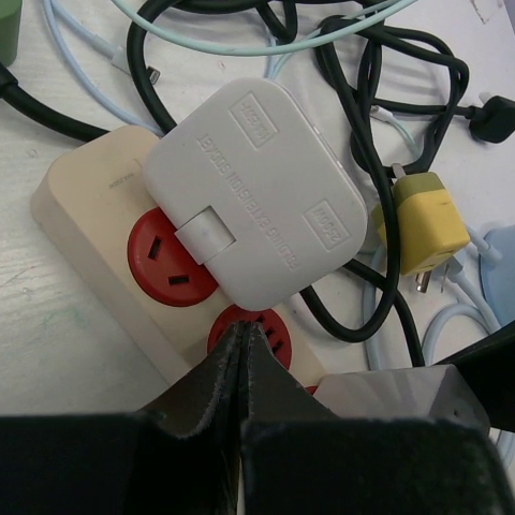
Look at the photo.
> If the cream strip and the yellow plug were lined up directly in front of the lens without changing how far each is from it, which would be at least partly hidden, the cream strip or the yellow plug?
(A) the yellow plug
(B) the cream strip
(A)
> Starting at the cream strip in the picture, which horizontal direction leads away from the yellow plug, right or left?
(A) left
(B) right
(A)
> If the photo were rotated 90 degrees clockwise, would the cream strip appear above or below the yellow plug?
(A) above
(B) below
(A)
